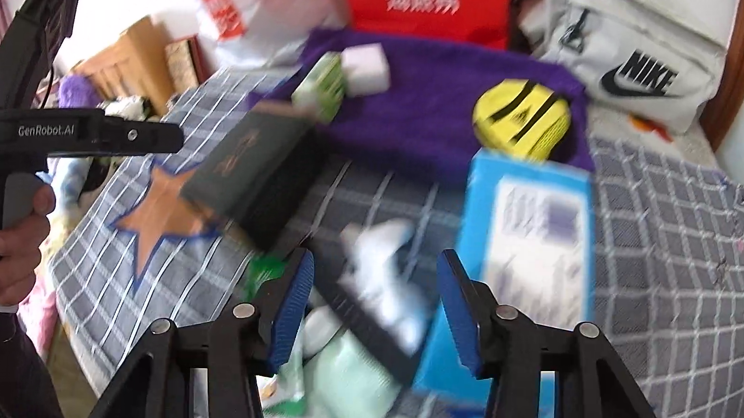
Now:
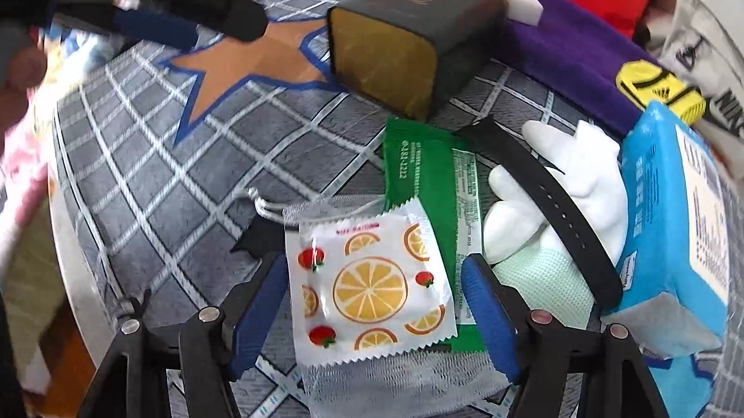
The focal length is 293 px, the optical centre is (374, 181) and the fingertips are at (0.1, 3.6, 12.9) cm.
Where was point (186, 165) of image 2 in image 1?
[142, 310]
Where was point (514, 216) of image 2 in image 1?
[316, 322]
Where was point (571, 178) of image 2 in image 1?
[364, 282]
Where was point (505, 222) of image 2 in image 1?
[311, 327]
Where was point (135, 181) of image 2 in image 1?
[118, 323]
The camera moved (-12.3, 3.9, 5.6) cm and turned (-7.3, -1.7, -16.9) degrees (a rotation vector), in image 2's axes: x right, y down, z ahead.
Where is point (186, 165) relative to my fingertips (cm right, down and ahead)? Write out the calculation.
Same point in image 1: (142, 310)
Lens distortion: too large to triangulate
Depth ~ 15.7 cm
Right of the camera ~ -11.8 cm
Down from the camera ~ -1.0 cm
From the fingertips = (right, down, depth) - fingertips = (-11.8, -1.0, 15.7) - (0.1, 3.6, 12.9) = (-11.9, -4.6, 2.8) cm
Between the fingers? no
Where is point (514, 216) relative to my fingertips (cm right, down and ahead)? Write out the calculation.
Same point in image 1: (316, 322)
Lens distortion: too large to triangulate
Depth ~ 13.0 cm
Right of the camera ~ 6.8 cm
Down from the camera ~ 1.7 cm
From the fingertips = (right, down, depth) - fingertips = (6.8, 1.7, 13.0) - (0.1, 3.6, 12.9) = (6.7, -1.9, 0.1) cm
Between the fingers? no
